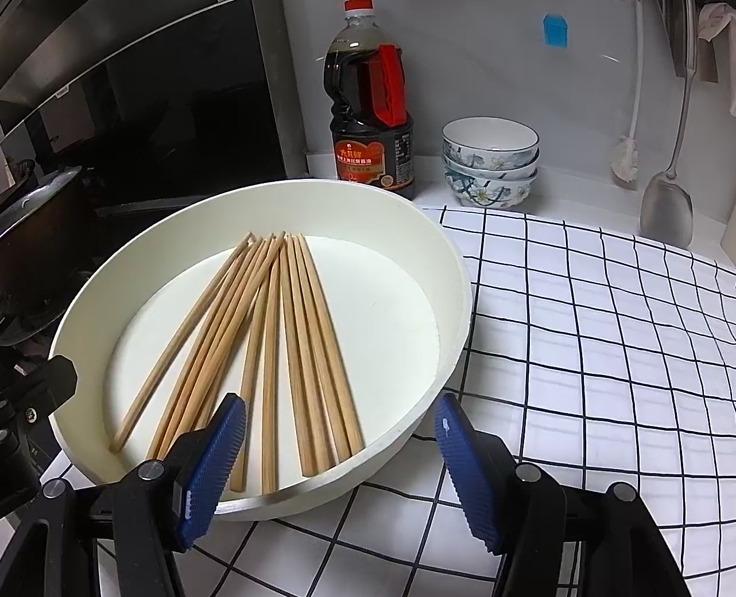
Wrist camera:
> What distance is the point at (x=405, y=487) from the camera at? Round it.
~18 centimetres
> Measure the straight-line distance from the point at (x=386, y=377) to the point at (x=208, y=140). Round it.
~42 centimetres
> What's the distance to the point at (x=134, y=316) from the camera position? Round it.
~27 centimetres
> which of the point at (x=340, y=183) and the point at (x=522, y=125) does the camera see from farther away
The point at (x=522, y=125)
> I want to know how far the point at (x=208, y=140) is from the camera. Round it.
~43 centimetres
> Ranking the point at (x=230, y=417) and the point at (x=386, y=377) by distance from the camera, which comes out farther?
The point at (x=386, y=377)
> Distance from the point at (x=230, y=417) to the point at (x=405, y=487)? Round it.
~12 centimetres
